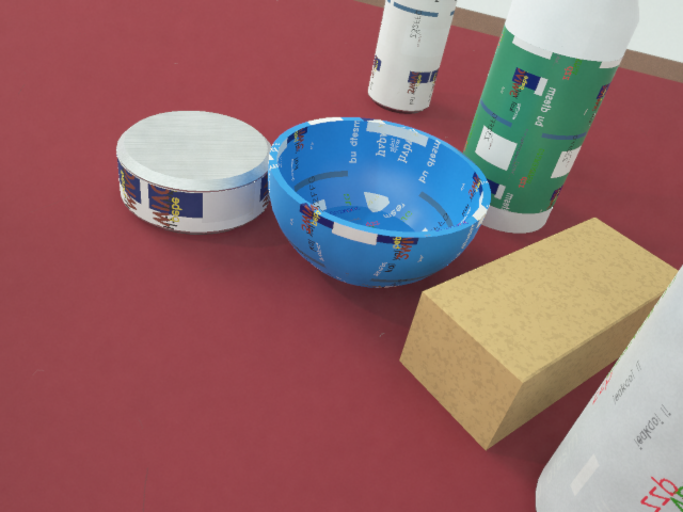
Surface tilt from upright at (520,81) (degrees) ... 0°
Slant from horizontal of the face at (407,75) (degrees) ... 90°
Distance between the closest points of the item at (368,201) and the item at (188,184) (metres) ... 0.008 m
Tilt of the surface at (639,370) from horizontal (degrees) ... 90°
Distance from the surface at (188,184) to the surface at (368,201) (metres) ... 0.108 m
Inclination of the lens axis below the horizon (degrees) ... 38°
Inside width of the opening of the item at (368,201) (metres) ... 0.104 m
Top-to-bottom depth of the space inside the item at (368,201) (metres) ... 0.046 m
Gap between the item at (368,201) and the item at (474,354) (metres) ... 0.015 m
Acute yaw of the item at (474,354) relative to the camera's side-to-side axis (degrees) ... 37°
